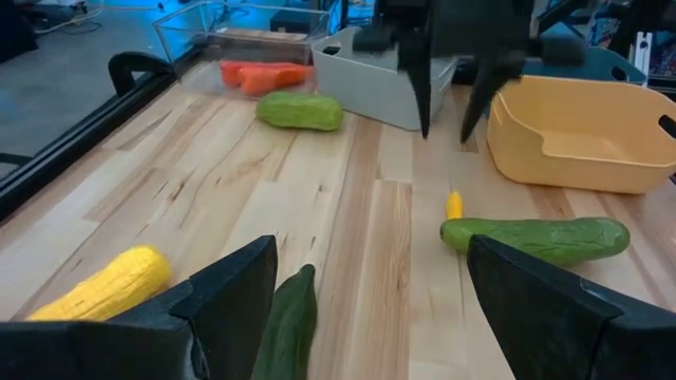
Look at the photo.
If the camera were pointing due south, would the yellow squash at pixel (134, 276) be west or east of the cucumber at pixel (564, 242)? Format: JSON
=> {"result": "east"}
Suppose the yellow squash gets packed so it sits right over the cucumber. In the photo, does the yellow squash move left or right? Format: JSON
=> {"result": "right"}
